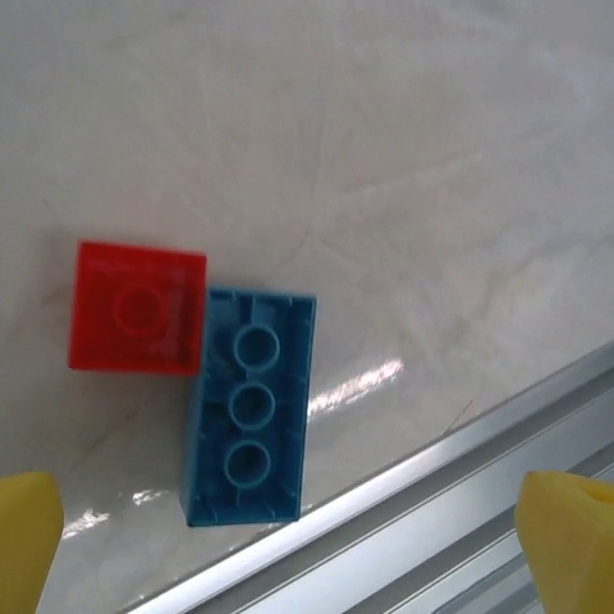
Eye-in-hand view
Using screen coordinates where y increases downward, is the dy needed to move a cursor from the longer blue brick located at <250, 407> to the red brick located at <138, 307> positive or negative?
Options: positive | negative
negative

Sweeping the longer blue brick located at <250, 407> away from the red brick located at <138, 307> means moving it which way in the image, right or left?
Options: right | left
right

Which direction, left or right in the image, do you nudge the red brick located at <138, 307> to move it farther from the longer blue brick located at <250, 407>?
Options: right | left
left

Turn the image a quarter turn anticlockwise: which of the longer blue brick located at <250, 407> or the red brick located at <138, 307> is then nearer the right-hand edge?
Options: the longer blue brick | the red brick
the longer blue brick

